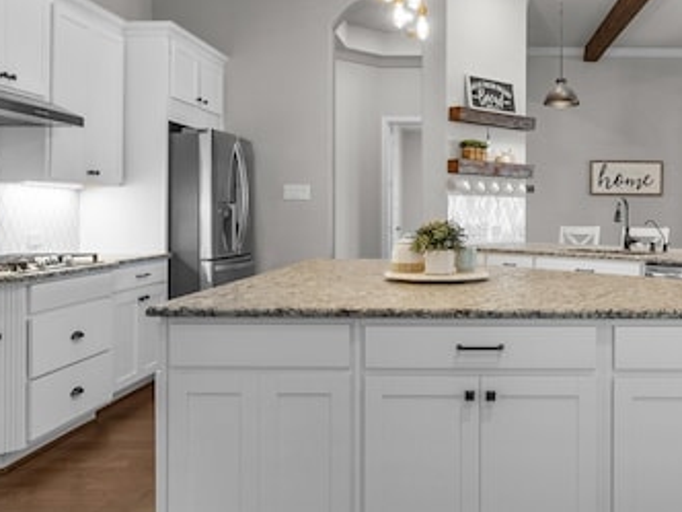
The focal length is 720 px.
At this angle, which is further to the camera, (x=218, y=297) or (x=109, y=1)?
(x=109, y=1)

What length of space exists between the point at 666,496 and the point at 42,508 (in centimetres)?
233

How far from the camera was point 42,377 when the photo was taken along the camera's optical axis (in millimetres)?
3721

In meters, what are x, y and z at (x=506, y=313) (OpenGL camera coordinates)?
(0.48, -0.16, -2.02)

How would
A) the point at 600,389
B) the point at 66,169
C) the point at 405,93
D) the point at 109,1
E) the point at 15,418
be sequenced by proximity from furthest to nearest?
1. the point at 405,93
2. the point at 109,1
3. the point at 66,169
4. the point at 15,418
5. the point at 600,389

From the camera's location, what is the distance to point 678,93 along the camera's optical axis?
8266 millimetres

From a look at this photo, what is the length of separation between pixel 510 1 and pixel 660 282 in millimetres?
4363

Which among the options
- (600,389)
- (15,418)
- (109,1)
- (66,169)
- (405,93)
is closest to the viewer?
(600,389)

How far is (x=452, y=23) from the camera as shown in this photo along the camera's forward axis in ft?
18.9

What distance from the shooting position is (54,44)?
13.9 feet

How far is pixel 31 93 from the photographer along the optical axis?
4.04m

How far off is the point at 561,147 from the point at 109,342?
6130mm

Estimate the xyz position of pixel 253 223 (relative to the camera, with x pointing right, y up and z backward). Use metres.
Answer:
(-0.66, 0.27, -5.87)

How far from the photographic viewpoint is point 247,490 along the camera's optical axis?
2.20 metres

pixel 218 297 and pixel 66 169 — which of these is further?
pixel 66 169

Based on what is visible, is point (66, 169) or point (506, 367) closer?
point (506, 367)

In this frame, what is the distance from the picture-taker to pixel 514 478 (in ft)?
6.81

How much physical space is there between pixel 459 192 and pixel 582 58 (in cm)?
376

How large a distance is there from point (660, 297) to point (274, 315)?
119cm

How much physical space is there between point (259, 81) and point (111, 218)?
162 centimetres

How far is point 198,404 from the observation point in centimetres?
221

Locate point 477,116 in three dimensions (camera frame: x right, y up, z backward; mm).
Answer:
(1142, 1166, -5827)

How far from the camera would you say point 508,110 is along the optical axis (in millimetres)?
6182
